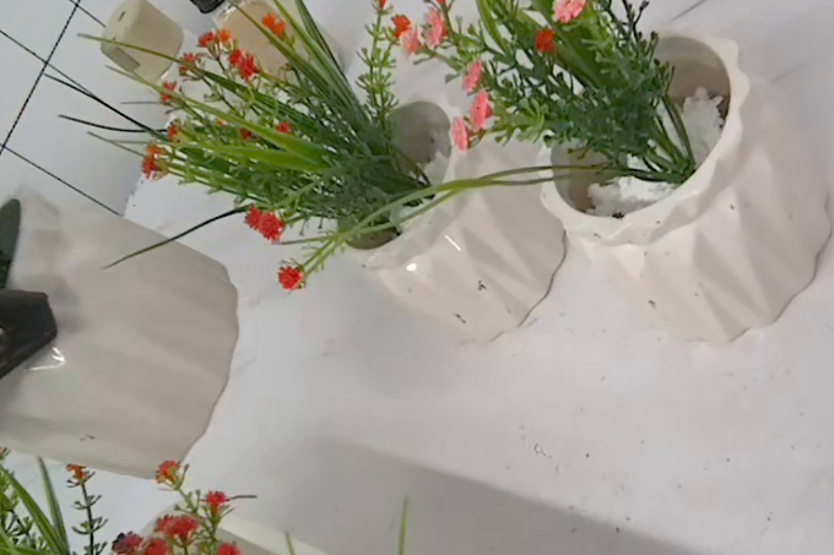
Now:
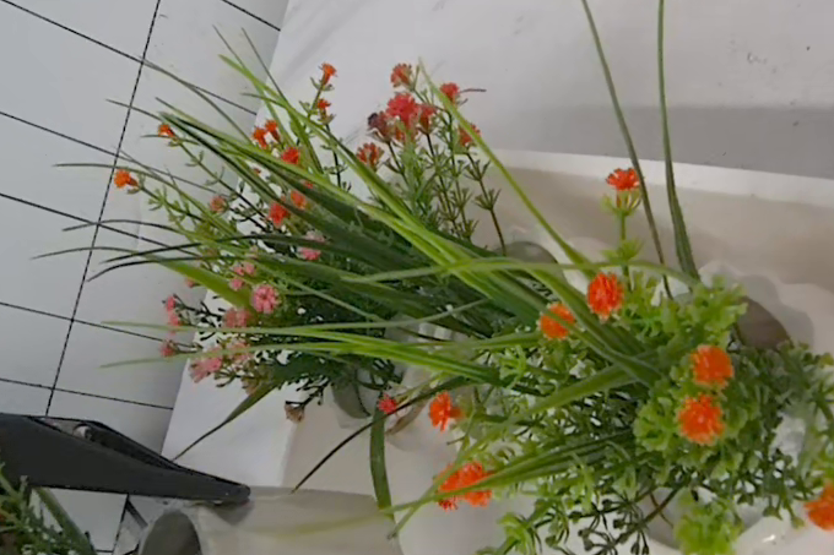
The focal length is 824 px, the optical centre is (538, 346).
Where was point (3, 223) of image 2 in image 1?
out of view
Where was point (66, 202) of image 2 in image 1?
out of view
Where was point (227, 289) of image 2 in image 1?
out of view
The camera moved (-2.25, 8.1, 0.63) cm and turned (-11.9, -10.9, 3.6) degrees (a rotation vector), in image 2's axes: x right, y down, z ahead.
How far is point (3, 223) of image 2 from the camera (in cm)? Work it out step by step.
In image 1: out of view, so can't triangulate
Depth ≈ 71.5 cm
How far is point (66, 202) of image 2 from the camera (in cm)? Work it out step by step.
In image 1: out of view, so can't triangulate
Depth ≈ 74.1 cm
